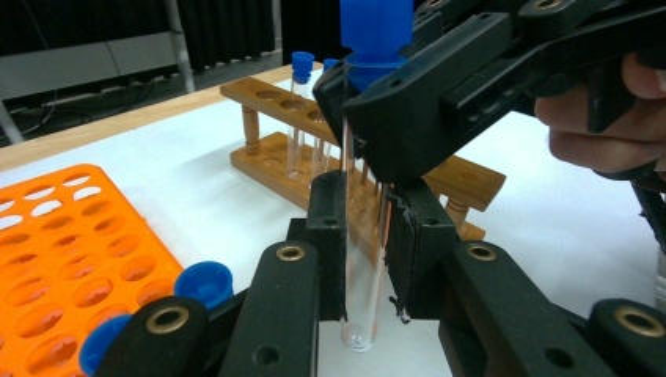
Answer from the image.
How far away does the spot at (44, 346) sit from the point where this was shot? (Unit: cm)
About 15.1 centimeters
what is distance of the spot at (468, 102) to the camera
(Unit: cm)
About 7.4 centimeters
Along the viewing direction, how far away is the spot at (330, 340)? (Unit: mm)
About 209 millimeters
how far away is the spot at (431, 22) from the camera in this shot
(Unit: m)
About 0.107 meters
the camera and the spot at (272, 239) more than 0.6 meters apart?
No
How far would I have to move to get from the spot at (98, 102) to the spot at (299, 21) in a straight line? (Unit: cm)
About 124.7 centimeters
